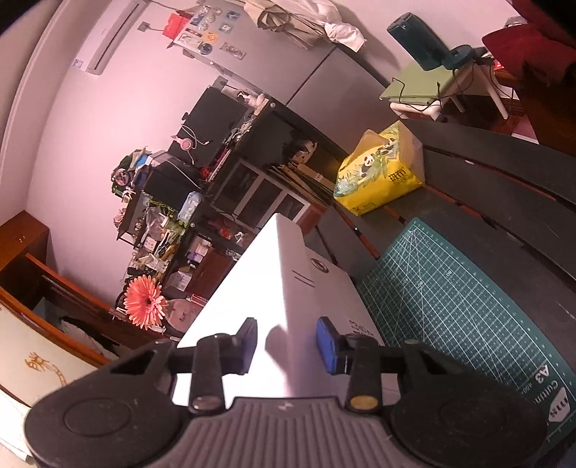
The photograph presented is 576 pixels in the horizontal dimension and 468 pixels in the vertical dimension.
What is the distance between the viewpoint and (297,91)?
1.292 metres

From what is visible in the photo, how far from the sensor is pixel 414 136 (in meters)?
0.343

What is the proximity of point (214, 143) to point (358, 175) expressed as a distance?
1.721 metres

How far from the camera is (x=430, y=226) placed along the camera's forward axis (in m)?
0.280

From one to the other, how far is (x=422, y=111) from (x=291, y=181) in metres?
1.131

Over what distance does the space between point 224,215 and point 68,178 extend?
1.643 metres

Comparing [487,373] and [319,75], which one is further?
[319,75]

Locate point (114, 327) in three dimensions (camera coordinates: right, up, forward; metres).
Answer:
(-1.992, -0.764, 2.579)

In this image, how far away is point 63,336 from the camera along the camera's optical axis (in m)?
1.503

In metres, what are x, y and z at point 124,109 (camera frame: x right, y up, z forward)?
(-1.313, 1.235, 1.626)

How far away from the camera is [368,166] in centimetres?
34.8

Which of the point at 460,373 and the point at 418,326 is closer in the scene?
the point at 460,373

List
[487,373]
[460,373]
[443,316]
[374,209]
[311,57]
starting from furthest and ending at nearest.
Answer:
[311,57] → [374,209] → [443,316] → [487,373] → [460,373]

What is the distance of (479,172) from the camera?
23.8 cm

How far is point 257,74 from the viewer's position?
1213 millimetres

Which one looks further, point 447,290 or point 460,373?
point 447,290

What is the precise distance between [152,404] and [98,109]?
2.556 metres

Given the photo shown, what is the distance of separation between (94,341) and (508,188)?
3565 millimetres

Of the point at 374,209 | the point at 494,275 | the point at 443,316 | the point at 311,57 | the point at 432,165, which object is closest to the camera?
the point at 494,275

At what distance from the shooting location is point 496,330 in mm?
160

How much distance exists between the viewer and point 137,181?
5.306ft

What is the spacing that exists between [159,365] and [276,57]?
159.2cm

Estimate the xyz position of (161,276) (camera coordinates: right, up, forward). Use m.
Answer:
(-1.030, -0.123, 2.055)
